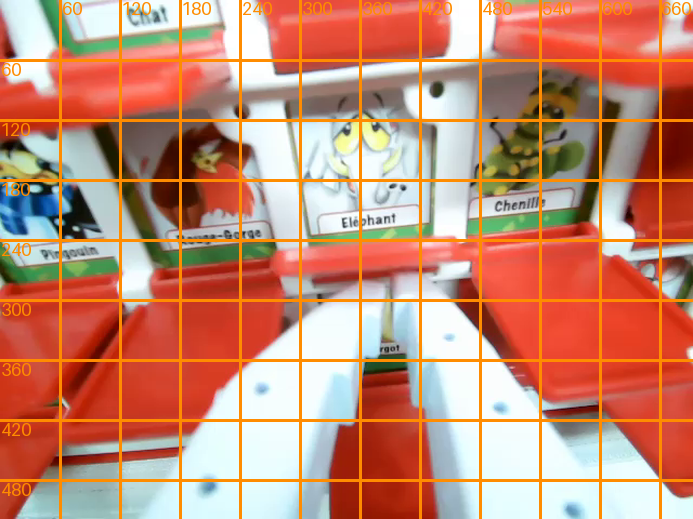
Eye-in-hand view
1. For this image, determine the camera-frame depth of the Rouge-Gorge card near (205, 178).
Approximately 2.9 inches.
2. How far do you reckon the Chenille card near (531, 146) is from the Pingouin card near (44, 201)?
My estimate is 3.7 inches.
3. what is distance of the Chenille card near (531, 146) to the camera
2.8 inches, roughly.
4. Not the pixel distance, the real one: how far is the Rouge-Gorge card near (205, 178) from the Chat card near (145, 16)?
approx 1.1 inches
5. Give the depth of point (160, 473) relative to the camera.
Estimated at 4.4 inches.
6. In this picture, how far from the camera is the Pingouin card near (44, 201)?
The camera is 2.9 inches from the Pingouin card near (44, 201).
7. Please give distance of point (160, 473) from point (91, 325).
About 2.7 inches, straight-line.
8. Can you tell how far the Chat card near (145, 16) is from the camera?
Maybe 2.3 inches.
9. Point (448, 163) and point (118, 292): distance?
They're about 2.7 inches apart.
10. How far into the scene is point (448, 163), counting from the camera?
That's 2.7 inches.
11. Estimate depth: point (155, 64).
Roughly 2.1 inches.
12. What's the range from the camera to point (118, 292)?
Roughly 2.9 inches.
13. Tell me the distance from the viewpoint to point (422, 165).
That's 2.9 inches.
